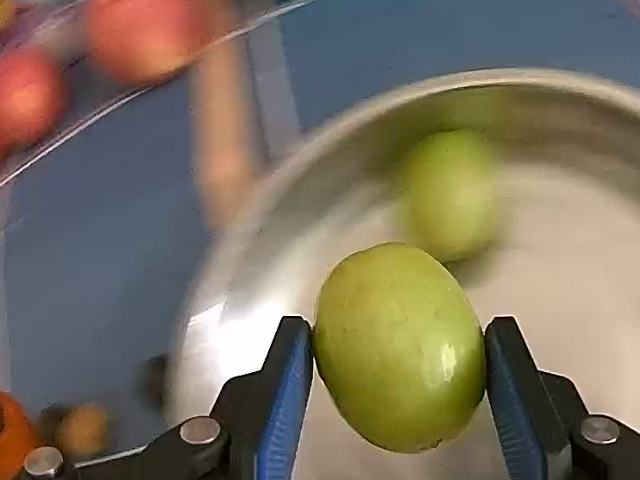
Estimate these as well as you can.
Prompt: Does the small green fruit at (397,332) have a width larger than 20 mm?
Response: yes

